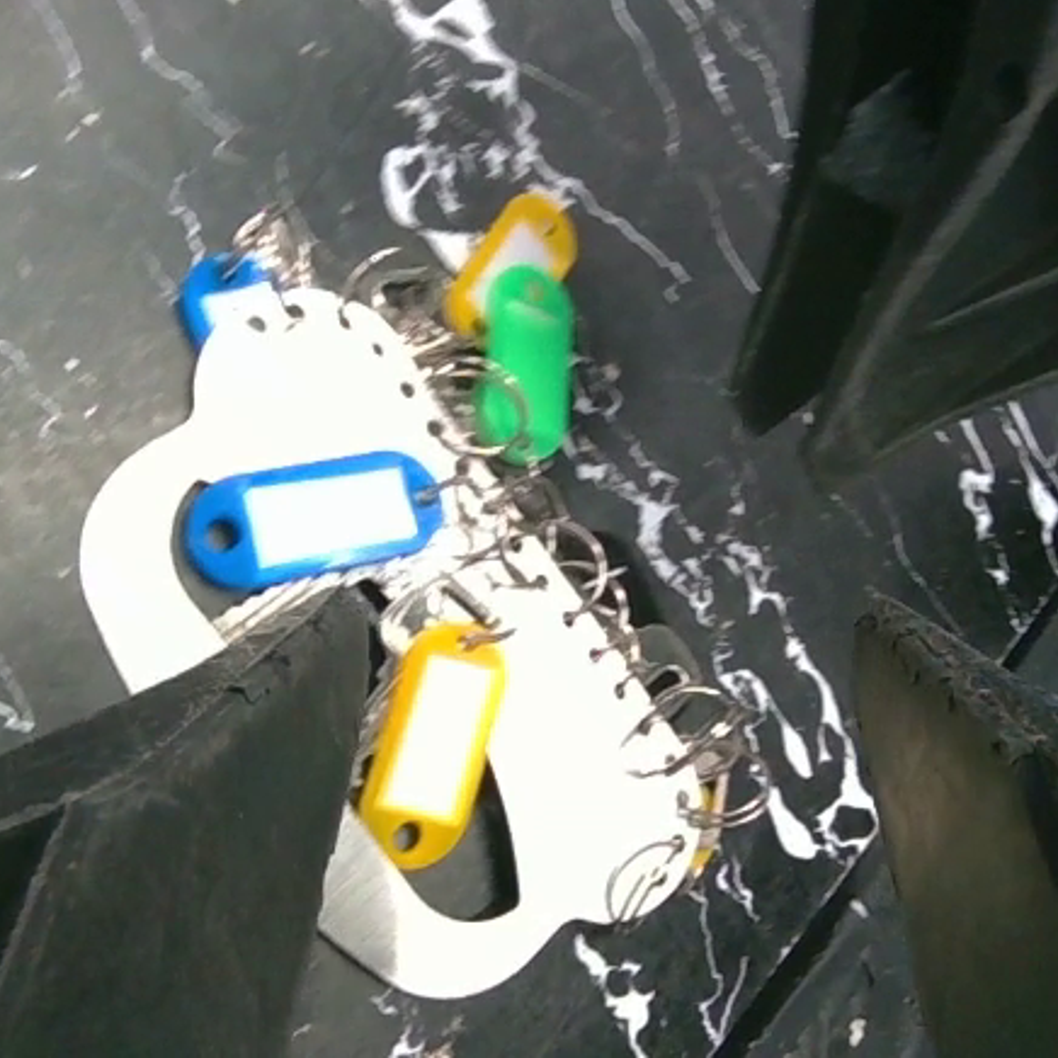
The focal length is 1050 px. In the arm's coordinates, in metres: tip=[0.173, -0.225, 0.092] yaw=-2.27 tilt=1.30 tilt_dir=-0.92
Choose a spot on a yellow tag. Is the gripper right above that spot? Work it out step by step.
Yellow tag: pixel (416, 804)
Spot straight below the gripper: (362, 679)
Gap right in the picture ≈ 0.010 m
Gap up in the picture ≈ -0.024 m
Picture right, in the arm's axes = (cos(yaw), sin(yaw)) = (cos(-2.27), sin(-2.27)) = (-0.644, -0.765)
Picture up, in the arm's axes = (-sin(yaw), cos(yaw)) = (0.765, -0.644)
Move = gap right × picture right + gap up × picture up = 0.010 × (-0.644, -0.765) + (-0.024) × (0.765, -0.644) = (-0.025, 0.008) m
Goal = tip + move = (0.173, -0.225) + (-0.025, 0.008) = (0.148, -0.217) m
Length of the move = √((-0.025)² + 0.008²) = 0.026 m
Lined up (within 0.02 m)? 0.026 ≥ 0.02, so no
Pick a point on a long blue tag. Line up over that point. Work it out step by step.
Long blue tag: pixel (302, 522)
Spot straight below the gripper: (362, 679)
Gap right in the picture ≈ -0.019 m
Gap up in the picture ≈ 0.026 m
Picture right, in the arm's axes = (cos(yaw), sin(yaw)) = (cos(-2.27), sin(-2.27)) = (-0.644, -0.765)
Picture up, in the arm's axes = (-sin(yaw), cos(yaw)) = (0.765, -0.644)
Move = gap right × picture right + gap up × picture up = -0.019 × (-0.644, -0.765) + 0.026 × (0.765, -0.644) = (0.032, -0.002) m
Goal = tip + move = (0.173, -0.225) + (0.032, -0.002) = (0.205, -0.227) m
Length of the move = √(0.032² + (-0.002)²) = 0.032 m
Already lined up (within 0.02 m)? 0.032 ≥ 0.02, so no
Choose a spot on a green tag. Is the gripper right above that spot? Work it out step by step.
Green tag: pixel (530, 311)
Spot straight below the gripper: (362, 679)
Gap right in the picture ≈ 0.030 m
Gap up in the picture ≈ 0.088 m
Picture right, in the arm's axes = (cos(yaw), sin(yaw)) = (cos(-2.27), sin(-2.27)) = (-0.644, -0.765)
Picture up, in the arm's axes = (-sin(yaw), cos(yaw)) = (0.765, -0.644)
Move = gap right × picture right + gap up × picture up = 0.030 × (-0.644, -0.765) + 0.088 × (0.765, -0.644) = (0.048, -0.080) m
Goal = tip + move = (0.173, -0.225) + (0.048, -0.080) = (0.221, -0.305) m
Length of the move = √(0.048² + (-0.080)²) = 0.093 m
Lined up (within 0.02 m)? 0.093 ≥ 0.02, so no
